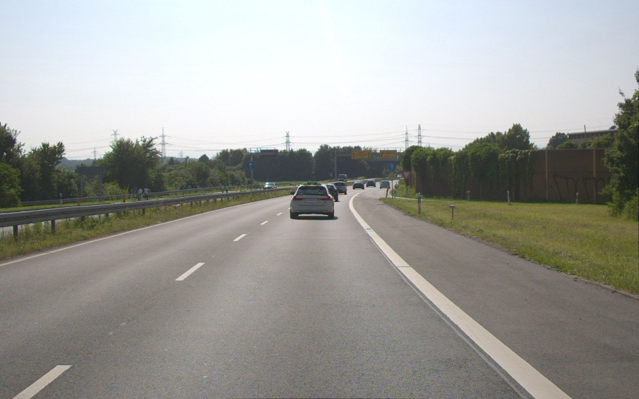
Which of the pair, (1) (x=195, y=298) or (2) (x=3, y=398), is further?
(1) (x=195, y=298)

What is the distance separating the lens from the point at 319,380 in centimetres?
899

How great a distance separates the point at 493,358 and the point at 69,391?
3.79 m

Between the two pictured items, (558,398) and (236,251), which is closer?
(558,398)

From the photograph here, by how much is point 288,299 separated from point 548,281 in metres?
4.97

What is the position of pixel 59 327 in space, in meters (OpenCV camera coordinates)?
(-2.75, 1.41, 12.20)

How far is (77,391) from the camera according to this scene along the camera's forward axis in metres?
8.36

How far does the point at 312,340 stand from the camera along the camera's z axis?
11.3 metres

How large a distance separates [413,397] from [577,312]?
6180 millimetres

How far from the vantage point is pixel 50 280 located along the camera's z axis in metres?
18.2

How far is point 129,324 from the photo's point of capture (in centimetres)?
1253

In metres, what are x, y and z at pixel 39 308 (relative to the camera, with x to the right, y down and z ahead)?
(-3.46, 1.39, 14.18)

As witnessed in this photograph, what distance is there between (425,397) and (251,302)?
677 centimetres

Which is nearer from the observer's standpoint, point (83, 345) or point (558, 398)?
point (558, 398)

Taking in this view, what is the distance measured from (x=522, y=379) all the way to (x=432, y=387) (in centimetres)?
79

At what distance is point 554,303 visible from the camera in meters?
15.0

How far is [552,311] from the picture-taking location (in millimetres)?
14049

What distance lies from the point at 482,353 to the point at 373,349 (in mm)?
1019

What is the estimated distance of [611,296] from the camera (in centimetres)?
1605

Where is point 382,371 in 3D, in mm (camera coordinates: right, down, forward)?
(536, 1434, 9329)

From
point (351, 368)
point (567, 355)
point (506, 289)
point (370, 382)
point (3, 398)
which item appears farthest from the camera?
point (506, 289)

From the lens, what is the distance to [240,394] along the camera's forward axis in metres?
8.37

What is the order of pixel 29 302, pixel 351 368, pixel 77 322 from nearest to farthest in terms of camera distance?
pixel 351 368 < pixel 77 322 < pixel 29 302
